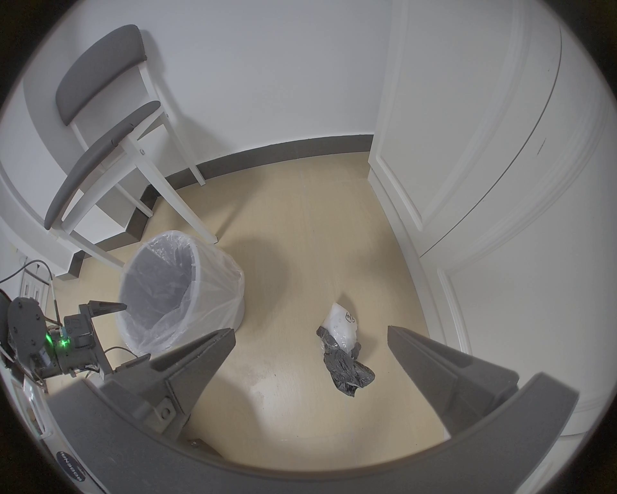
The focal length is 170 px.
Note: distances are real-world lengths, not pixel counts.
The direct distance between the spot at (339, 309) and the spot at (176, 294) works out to 37.4 cm.
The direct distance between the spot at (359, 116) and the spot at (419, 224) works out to 54.3 cm.
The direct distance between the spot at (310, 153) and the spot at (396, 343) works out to 79.6 cm.
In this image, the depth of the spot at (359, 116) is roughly 57.3 cm.
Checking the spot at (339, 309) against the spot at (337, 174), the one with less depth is the spot at (339, 309).
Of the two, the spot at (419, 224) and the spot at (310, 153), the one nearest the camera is the spot at (419, 224).
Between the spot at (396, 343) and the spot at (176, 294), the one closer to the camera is the spot at (396, 343).
